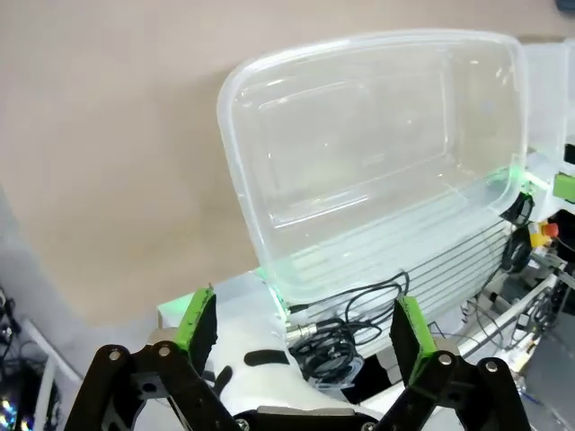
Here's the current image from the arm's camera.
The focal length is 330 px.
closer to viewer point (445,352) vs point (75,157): point (445,352)
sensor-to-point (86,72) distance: 23.6 centimetres
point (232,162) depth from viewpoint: 21.9 centimetres
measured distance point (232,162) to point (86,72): 17.5 centimetres
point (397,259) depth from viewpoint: 33.2 centimetres
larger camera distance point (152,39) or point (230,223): point (230,223)
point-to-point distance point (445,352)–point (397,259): 24.1 centimetres
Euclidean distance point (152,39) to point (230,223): 20.3 centimetres
